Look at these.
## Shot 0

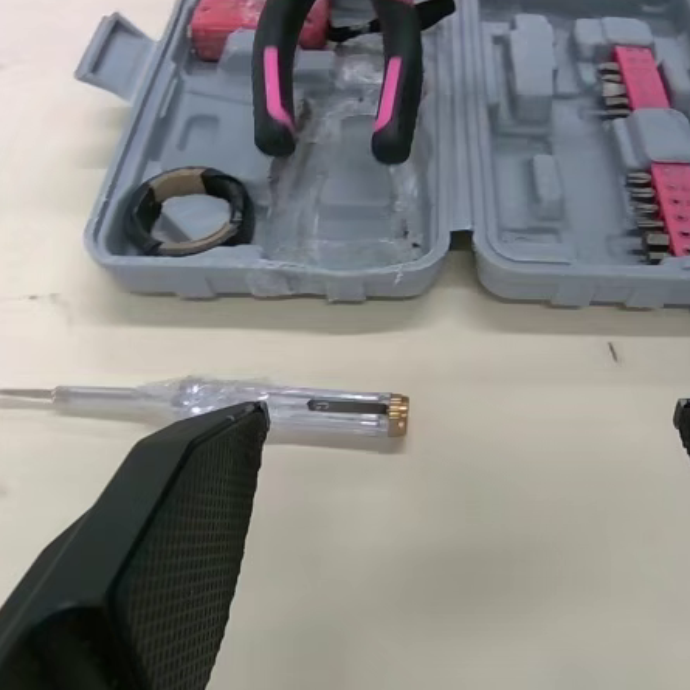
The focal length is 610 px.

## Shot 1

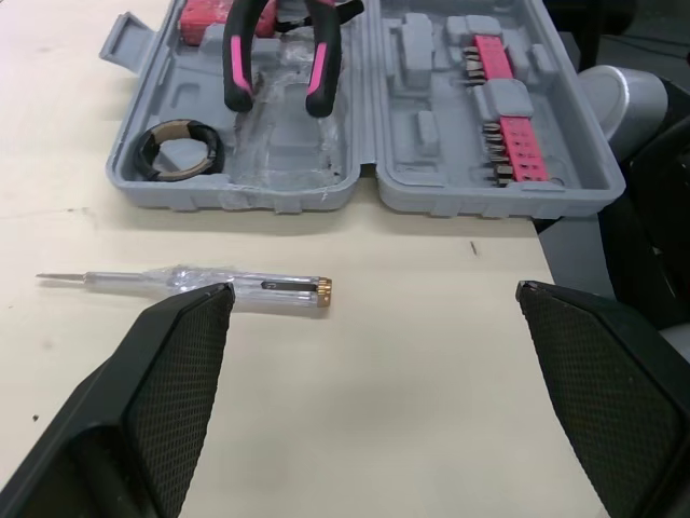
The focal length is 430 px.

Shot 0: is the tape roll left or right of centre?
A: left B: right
A: left
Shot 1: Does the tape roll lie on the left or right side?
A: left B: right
A: left
